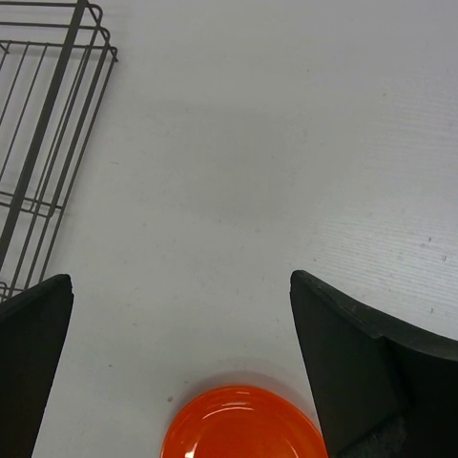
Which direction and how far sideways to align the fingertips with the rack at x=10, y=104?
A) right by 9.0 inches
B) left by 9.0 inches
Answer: B
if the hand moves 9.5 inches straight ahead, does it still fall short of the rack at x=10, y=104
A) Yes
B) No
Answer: A
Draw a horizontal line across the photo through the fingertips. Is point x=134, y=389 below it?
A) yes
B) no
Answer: A
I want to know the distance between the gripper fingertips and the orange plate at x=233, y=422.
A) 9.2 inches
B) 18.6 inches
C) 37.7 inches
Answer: A
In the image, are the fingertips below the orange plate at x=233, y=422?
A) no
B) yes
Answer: A
